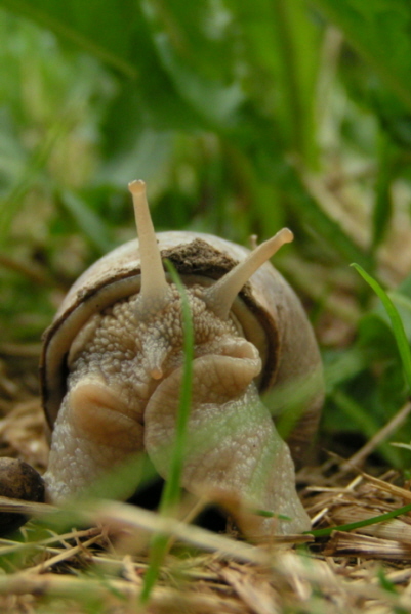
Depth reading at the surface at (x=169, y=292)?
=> 0.153 m.
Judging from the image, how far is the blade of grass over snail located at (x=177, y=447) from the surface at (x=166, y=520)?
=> 0.009 m.
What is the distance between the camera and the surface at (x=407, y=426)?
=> 0.180 m.
